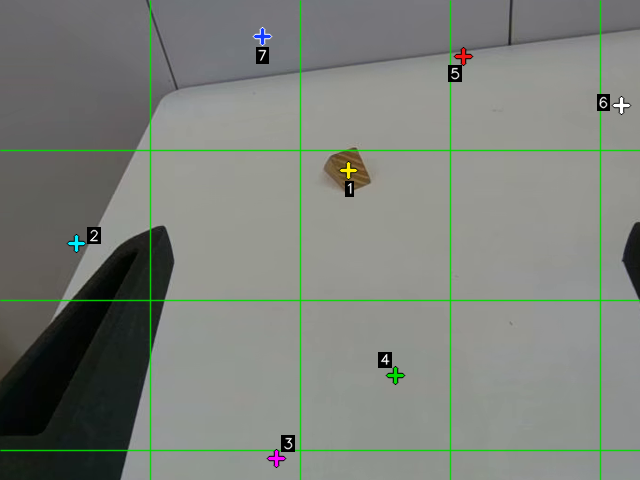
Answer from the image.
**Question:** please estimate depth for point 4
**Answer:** About 35.7 centimetres.

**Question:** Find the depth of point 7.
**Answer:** About 69.5 centimetres.

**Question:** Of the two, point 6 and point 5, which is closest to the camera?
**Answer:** Point 6.

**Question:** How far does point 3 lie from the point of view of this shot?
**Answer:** About 32.7 centimetres.

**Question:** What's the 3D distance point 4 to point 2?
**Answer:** About 66.3 centimetres.

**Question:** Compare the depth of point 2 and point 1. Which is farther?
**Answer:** Point 2.

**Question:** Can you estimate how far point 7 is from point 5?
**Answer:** About 23.0 centimetres.

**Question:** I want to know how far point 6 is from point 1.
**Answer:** About 27.2 centimetres.

